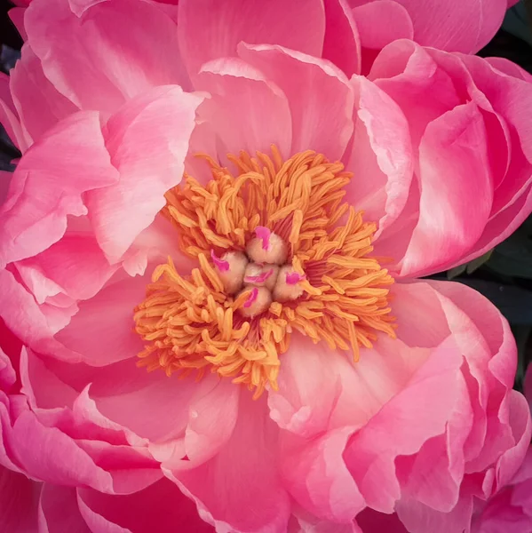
Seen from the camera, the pale pink petal near (140, 169) lies at a depth of two hundred fifty-three millimetres.
Seen from the camera, the flower core lies at a depth of two hundred eighty-six millimetres.
Seen from the camera, the ruffled petal near (309, 97) lies at a depth of two hundred eighty-four millimetres.
